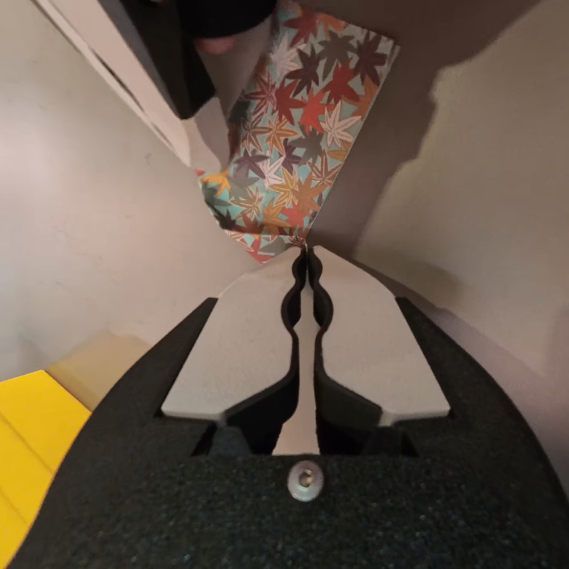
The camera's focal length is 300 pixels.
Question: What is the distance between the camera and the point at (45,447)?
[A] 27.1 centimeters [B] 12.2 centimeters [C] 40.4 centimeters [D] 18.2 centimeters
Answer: A

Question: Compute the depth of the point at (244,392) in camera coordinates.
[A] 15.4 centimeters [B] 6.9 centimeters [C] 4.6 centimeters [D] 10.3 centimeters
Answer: B

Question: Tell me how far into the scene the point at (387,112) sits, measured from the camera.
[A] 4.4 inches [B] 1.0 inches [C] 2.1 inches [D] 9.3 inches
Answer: A

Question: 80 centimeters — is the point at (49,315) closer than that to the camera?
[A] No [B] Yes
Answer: B

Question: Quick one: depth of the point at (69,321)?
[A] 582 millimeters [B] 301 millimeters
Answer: B

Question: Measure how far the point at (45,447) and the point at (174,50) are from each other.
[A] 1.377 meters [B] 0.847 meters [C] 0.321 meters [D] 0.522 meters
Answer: C

